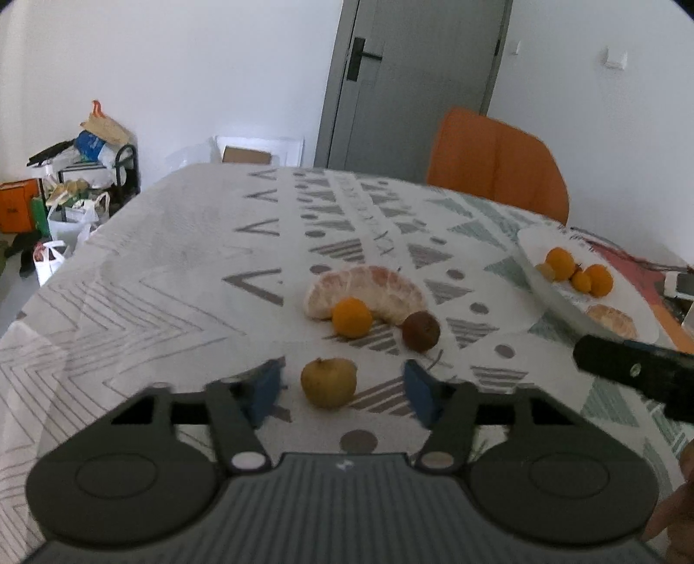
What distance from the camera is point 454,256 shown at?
310mm

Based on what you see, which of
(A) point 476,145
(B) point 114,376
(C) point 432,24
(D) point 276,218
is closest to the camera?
(B) point 114,376

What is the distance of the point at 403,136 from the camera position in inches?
61.48

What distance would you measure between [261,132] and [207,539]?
171.5 centimetres

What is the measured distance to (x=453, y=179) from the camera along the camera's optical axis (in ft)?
2.269

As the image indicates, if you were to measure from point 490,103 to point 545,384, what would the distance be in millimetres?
1807

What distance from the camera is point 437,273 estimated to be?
28.4 centimetres

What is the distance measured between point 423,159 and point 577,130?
891 mm

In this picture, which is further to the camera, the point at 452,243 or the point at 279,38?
the point at 279,38

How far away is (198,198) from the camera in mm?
329

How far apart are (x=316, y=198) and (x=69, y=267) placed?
278mm

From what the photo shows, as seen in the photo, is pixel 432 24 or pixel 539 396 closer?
pixel 539 396

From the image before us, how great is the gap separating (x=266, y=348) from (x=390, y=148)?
164.3 cm

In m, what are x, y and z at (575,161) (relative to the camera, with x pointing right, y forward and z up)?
(0.901, 0.942, 0.502)

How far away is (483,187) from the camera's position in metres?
0.760

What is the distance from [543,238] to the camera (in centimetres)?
34.0

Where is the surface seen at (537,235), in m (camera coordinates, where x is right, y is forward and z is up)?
(0.234, 0.336, 0.066)

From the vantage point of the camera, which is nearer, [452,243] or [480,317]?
[480,317]

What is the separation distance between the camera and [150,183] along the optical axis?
1.513 metres

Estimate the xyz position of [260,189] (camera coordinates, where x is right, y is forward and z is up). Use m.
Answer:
(-0.102, 0.372, 0.122)

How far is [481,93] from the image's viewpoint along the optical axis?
1.434m

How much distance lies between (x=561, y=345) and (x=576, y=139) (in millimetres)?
1185

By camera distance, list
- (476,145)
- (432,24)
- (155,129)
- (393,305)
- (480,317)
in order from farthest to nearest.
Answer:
(155,129) > (432,24) > (476,145) > (480,317) > (393,305)
